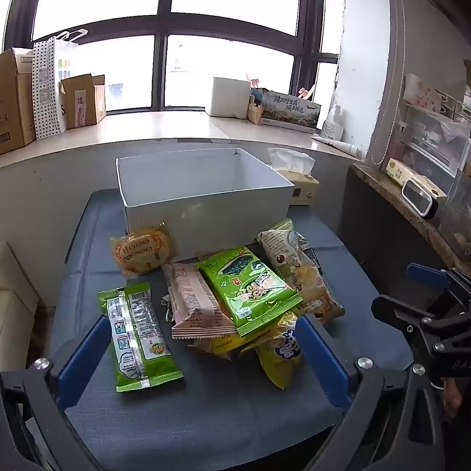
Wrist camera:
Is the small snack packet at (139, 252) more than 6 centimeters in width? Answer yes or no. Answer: Yes
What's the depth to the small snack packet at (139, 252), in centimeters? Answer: Approx. 29.4 centimeters
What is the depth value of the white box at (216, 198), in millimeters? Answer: Approx. 313 millimeters
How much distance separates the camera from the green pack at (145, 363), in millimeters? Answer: Approx. 226 millimeters
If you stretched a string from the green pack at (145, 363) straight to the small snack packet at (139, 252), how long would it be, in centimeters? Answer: Approx. 14.6 centimeters
